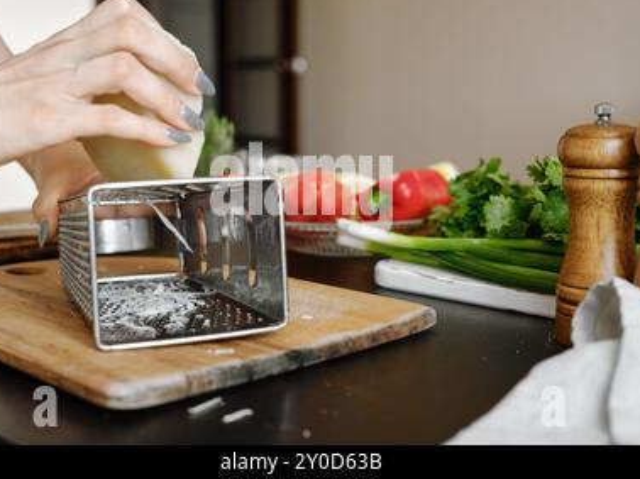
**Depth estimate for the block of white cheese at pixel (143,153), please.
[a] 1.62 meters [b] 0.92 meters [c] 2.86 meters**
b

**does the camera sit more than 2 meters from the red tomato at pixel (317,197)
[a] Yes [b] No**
b

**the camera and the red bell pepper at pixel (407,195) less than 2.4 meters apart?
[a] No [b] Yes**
b

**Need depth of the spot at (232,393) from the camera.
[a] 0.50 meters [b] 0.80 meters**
b

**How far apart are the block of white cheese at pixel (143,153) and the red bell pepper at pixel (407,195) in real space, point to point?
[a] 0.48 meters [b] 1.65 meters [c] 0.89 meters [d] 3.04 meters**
a

